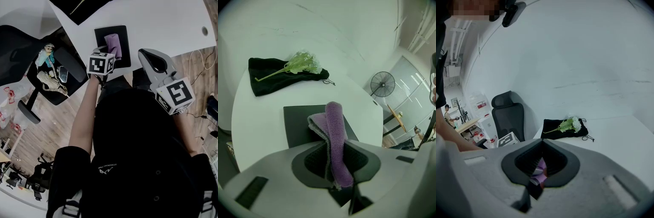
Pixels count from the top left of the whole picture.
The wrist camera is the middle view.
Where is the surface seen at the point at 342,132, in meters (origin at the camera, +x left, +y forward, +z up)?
(-0.021, 0.085, -0.033)

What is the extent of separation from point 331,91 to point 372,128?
246 millimetres

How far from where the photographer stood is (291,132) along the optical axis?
105 millimetres

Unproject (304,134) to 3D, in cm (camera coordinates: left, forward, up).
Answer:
(4.2, 11.2, -4.6)

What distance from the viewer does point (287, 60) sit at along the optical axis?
0.938 feet

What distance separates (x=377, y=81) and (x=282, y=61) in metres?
2.386

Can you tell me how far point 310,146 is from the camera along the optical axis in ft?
0.241

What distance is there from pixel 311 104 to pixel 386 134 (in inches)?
98.31

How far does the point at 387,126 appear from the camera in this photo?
6.147 feet

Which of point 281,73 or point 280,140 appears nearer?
point 280,140

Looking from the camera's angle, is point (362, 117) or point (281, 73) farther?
point (362, 117)

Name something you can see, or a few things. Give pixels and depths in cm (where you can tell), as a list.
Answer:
- purple cloth (335, 121): 8.8 cm
- white table (257, 115)
- black bag (267, 78)
- notebook (298, 125): 11.9 cm

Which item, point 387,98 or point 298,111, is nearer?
point 298,111

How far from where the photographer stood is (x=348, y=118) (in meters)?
0.211

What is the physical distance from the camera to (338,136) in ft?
0.274

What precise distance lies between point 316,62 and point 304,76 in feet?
0.313

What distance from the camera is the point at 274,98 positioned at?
0.144 metres

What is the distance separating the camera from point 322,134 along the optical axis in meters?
0.097
